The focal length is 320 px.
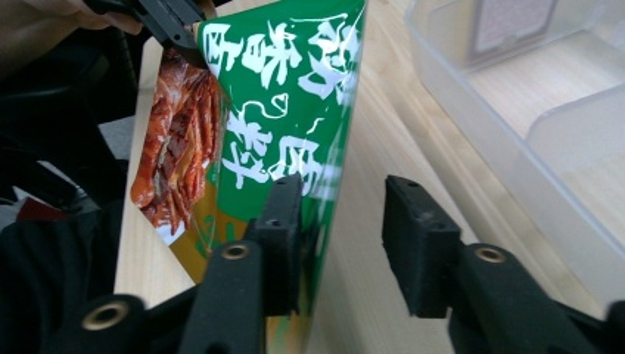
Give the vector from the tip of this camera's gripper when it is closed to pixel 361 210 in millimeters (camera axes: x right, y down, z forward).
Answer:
(22, 14, 89)

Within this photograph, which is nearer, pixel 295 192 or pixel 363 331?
pixel 295 192

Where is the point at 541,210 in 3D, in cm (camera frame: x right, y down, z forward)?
(10.9, 1.6, 15.2)

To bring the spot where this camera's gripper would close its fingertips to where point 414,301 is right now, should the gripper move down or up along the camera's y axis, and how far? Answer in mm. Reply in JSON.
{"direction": "down", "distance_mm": 23}

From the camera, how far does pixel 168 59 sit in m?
0.207

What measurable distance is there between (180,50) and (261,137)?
2.93 inches

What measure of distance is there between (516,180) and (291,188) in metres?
0.134

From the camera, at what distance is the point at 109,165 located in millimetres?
443

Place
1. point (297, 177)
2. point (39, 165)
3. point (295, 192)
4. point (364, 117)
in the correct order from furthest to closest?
point (39, 165) → point (364, 117) → point (297, 177) → point (295, 192)

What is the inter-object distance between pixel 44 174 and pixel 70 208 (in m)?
0.159

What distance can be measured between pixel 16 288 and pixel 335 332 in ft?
0.858

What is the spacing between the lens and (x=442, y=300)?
0.075 metres

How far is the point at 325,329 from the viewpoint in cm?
16.8

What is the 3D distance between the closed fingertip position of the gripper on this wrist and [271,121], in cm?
4.0

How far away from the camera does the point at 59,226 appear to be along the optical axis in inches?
13.13

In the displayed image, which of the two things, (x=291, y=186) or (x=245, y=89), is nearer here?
(x=291, y=186)

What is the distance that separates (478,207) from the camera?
0.183 metres

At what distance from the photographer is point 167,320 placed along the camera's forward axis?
0.200ft

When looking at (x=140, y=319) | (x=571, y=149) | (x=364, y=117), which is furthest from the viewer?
(x=364, y=117)

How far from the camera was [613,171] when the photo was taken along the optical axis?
0.173 metres

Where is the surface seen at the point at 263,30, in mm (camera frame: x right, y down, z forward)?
(-19, -56, 121)

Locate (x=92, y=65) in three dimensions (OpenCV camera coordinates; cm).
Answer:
(-22.6, -11.4, 32.6)

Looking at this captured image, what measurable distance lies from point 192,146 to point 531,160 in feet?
0.565

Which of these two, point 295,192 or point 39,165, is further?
point 39,165

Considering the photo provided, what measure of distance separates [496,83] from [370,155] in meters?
0.107

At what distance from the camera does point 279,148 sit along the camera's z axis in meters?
0.127

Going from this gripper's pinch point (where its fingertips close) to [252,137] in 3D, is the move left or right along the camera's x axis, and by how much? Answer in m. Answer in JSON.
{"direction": "left", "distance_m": 0.033}
